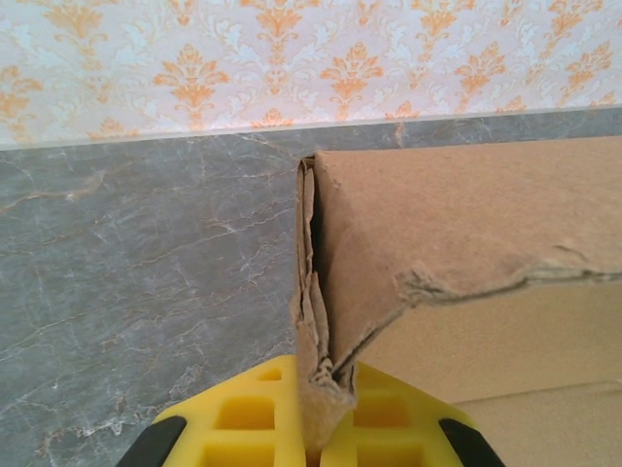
the point at (68, 424) range from camera	7.6in
the point at (49, 240) range from camera	9.9in
the point at (167, 413) range from camera	2.6in
the point at (349, 31) range from camera	12.5in
the point at (298, 92) range from camera	13.9in
the point at (45, 167) range from camera	11.3in
measured depth of the point at (45, 307)	8.9in
